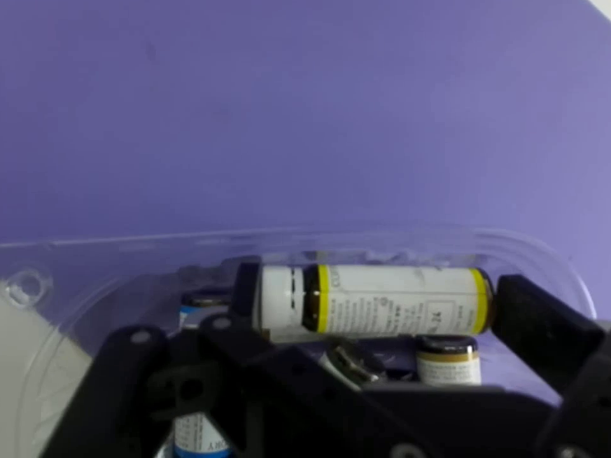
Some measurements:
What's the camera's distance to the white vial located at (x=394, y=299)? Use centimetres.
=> ~15.8 centimetres
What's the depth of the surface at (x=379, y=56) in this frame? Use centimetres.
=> ~21.0 centimetres
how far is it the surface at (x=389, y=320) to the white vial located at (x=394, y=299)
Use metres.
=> ~0.007 metres
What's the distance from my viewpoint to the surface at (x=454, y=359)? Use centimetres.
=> ~17.8 centimetres
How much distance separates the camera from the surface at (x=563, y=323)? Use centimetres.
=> ~12.6 centimetres
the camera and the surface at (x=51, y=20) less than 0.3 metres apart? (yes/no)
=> Yes
